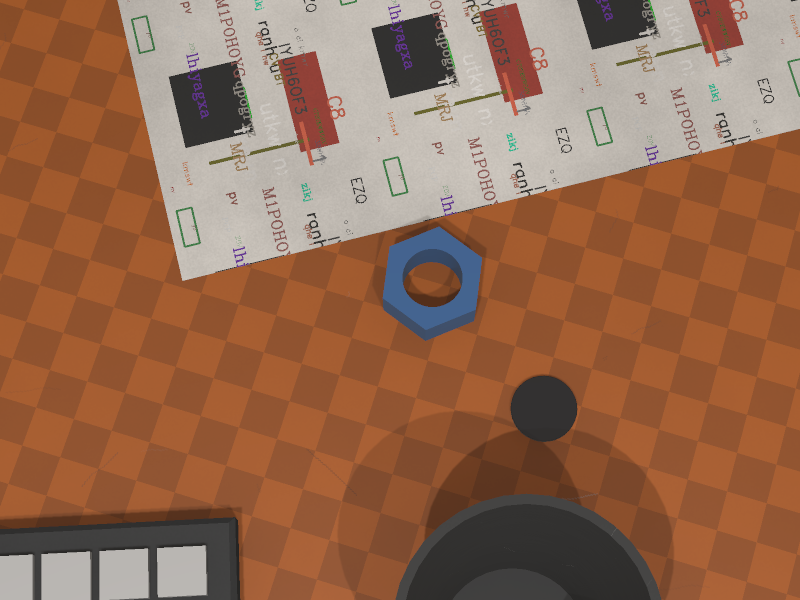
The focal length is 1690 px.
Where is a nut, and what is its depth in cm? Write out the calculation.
Position in the image: (437, 252)
Opposite edges: (425, 339), (438, 227)
Size in pixels = √((438 − 425)² + (339 − 227)²) = 113 px
Actual size ≈ 3.9 cm
Distance from the camera = focal length × actual size / size in pixels = 1690 × 3.9 / 113 = 58.3 cm
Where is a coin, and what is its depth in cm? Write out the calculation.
Position in the image: (543, 408)
Opposite edges: (511, 409), (576, 409)
Size in pixels = 576 − 511 = 65 px
Actual size ≈ 2.2 cm
Distance from the camera = focal length × actual size / size in pixels = 1690 × 2.2 / 65 = 57.2 cm
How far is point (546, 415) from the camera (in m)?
0.581
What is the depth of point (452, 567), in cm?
53.2
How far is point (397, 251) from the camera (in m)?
0.580
